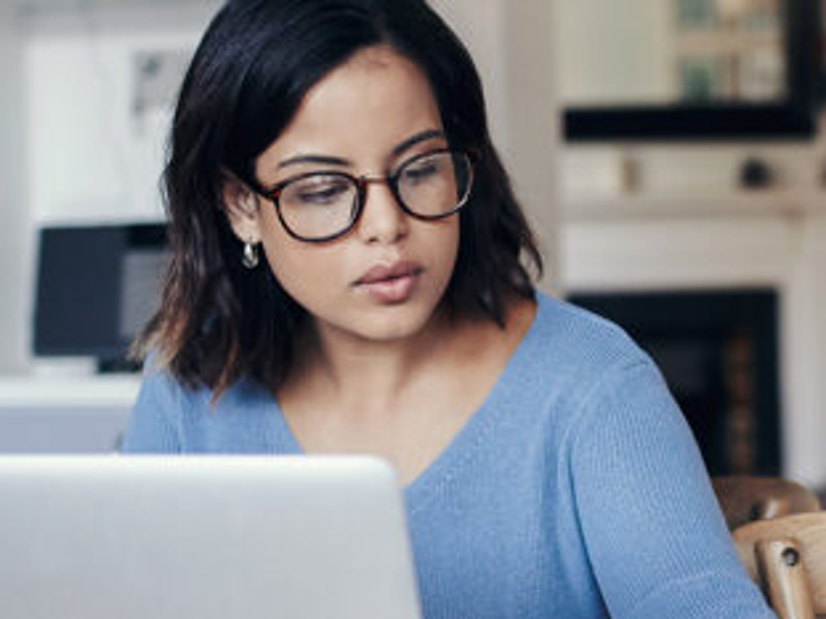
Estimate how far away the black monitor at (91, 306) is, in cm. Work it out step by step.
Edge pixels: (102, 223), (103, 369)
Physical size ≈ 21.9 cm
Apparent size = sqrt((103 - 102)^2 + (369 - 223)^2) = 146 px
Focal length ≈ 1720 px
Depth = focal length * physical size / apparent size = 1720 * 21.9 / 146 = 258.0 cm
